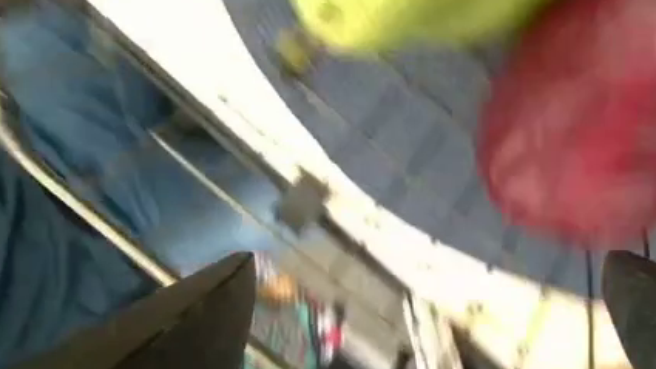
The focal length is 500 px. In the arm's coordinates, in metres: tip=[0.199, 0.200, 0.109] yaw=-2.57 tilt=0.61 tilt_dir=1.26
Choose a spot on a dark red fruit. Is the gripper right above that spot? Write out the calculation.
Dark red fruit: pixel (618, 88)
Spot straight below the gripper: (506, 138)
Offset right in the image ≈ 0.024 m
Offset up in the image ≈ 0.023 m
Image right, in the arm's axes = (cos(yaw), sin(yaw)) = (cos(-2.57), sin(-2.57)) = (-0.841, -0.541)
Image up, in the arm's axes = (-sin(yaw), cos(yaw)) = (0.541, -0.841)
Move = offset right × image right + offset up × image up = 0.024 × (-0.841, -0.541) + 0.023 × (0.541, -0.841) = (-0.008, -0.032) m
New position = tip + move = (0.199, 0.200) + (-0.008, -0.032) = (0.191, 0.168) m
Length of the move = √((-0.008)² + (-0.032)²) = 0.033 m
Lined up (within 0.02 m)? 0.033 ≥ 0.02, so no
